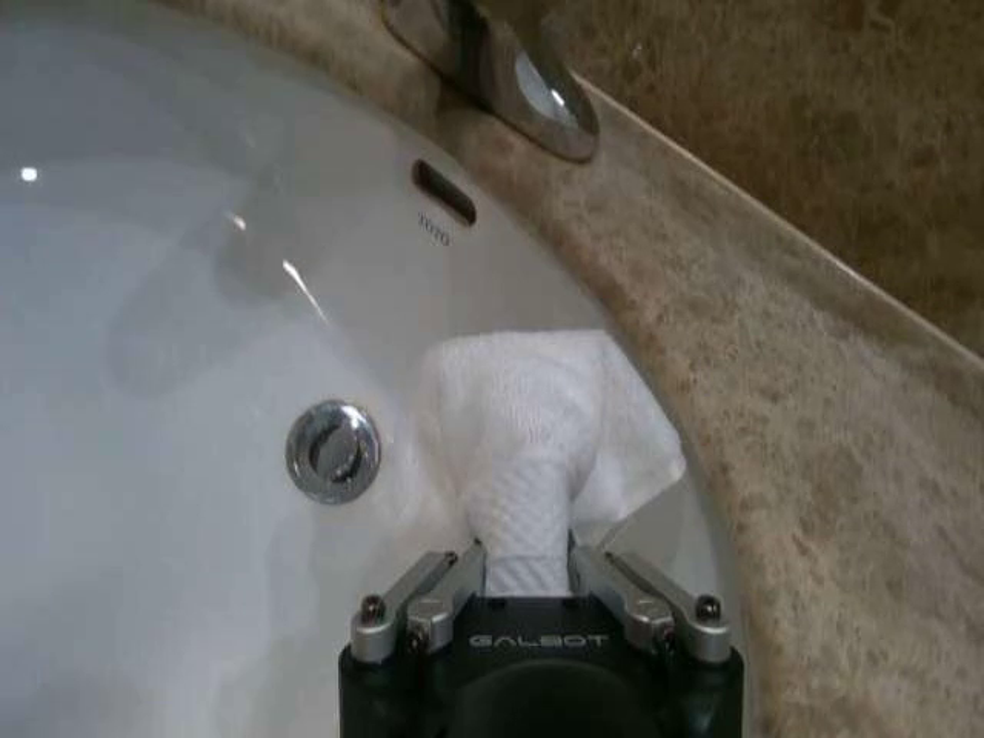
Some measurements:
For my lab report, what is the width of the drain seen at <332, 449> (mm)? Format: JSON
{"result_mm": 61}

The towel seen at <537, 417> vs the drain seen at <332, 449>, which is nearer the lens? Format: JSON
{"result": "towel"}

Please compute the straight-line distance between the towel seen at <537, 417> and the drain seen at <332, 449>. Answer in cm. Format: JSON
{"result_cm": 20.2}

